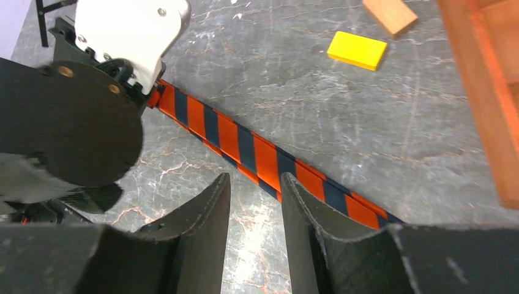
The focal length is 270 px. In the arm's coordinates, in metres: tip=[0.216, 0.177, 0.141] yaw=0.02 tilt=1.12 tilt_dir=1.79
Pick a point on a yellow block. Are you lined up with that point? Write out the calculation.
Yellow block: at (359, 50)
Where the gripper would land, going straight down: (306, 187)
Offset right in the image ≈ 0.061 m
Offset up in the image ≈ 0.130 m
Image right, in the arm's axes = (cos(yaw), sin(yaw)) = (cos(0.02), sin(0.02)) = (1.000, 0.020)
Image up, in the arm's axes = (-sin(yaw), cos(yaw)) = (-0.020, 1.000)
Move = offset right × image right + offset up × image up = 0.061 × (1.000, 0.020) + 0.130 × (-0.020, 1.000) = (0.058, 0.131) m
New position = tip + move = (0.216, 0.177) + (0.058, 0.131) = (0.274, 0.308) m
Distance to move = √(0.058² + 0.131²) = 0.143 m
Lined up (within 0.02 m)? 0.143 ≥ 0.02, so no
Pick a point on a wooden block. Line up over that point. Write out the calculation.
Wooden block: at (390, 11)
Where the gripper would land, going straight down: (306, 187)
Offset right in the image ≈ 0.091 m
Offset up in the image ≈ 0.163 m
Image right, in the arm's axes = (cos(yaw), sin(yaw)) = (cos(0.02), sin(0.02)) = (1.000, 0.020)
Image up, in the arm's axes = (-sin(yaw), cos(yaw)) = (-0.020, 1.000)
Move = offset right × image right + offset up × image up = 0.091 × (1.000, 0.020) + 0.163 × (-0.020, 1.000) = (0.088, 0.165) m
New position = tip + move = (0.216, 0.177) + (0.088, 0.165) = (0.304, 0.342) m
Distance to move = √(0.088² + 0.165²) = 0.187 m
Lined up before the move (within 0.02 m)? 0.187 ≥ 0.02, so no
